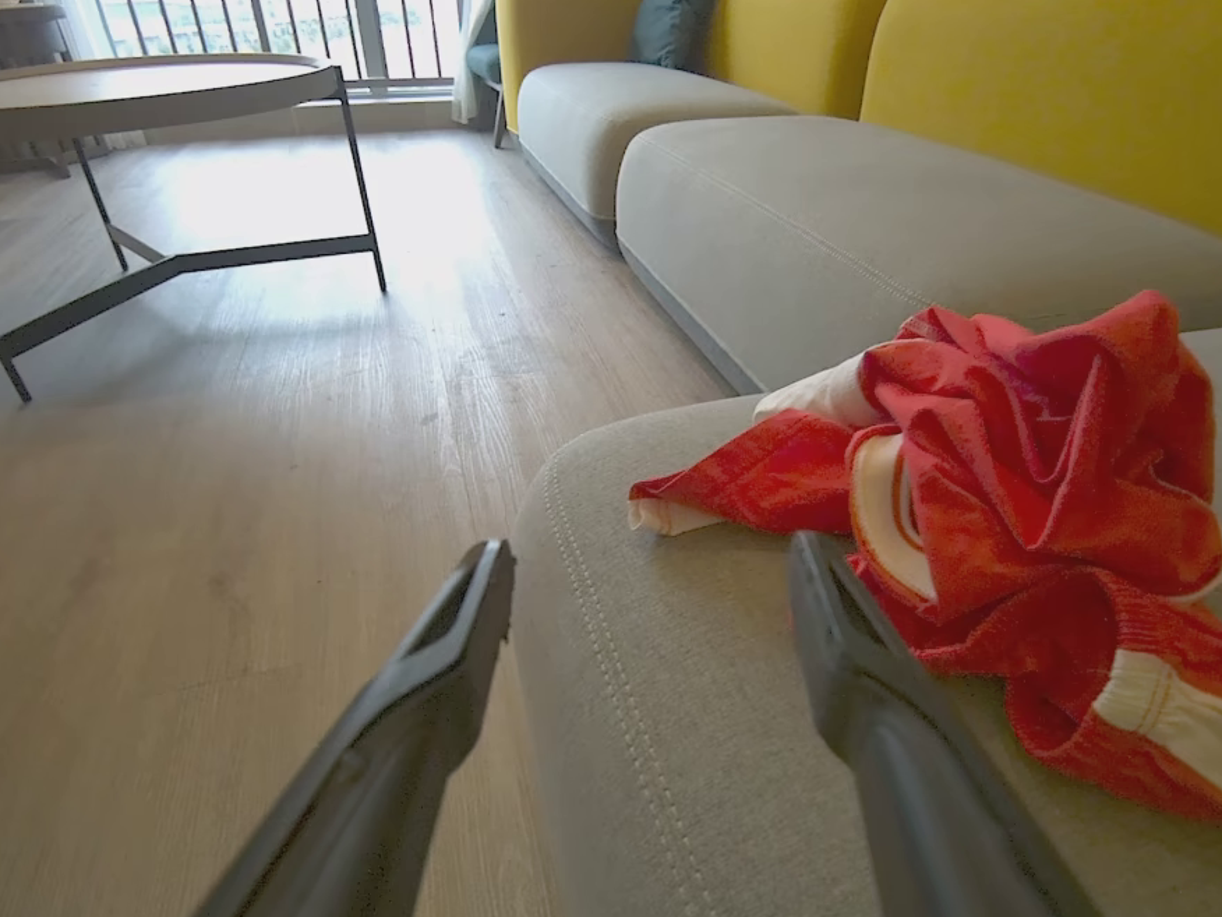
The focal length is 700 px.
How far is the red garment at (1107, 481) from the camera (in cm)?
25.5
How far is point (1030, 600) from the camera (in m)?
0.23
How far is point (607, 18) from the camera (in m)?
2.44
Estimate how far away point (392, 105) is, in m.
3.17
